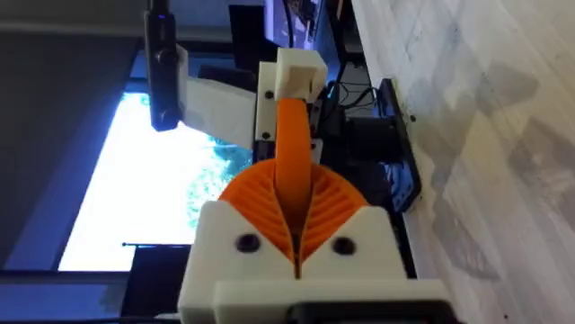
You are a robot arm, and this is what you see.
1. So how far away from us is the surface at (145, 299) in this picture?
1.88 metres
2. So how far away from us is the surface at (283, 160) in this picture?
0.15 metres
3. So how far away from us is the surface at (72, 118) in this picture?
3.17 metres
